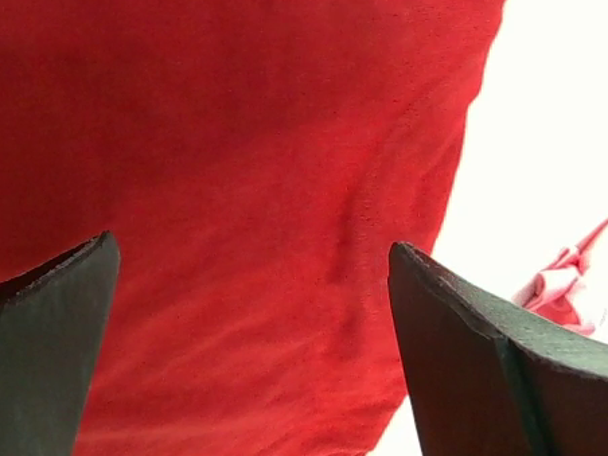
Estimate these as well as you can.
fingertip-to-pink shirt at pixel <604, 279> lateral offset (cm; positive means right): 27.7
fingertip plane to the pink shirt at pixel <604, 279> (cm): 13.7
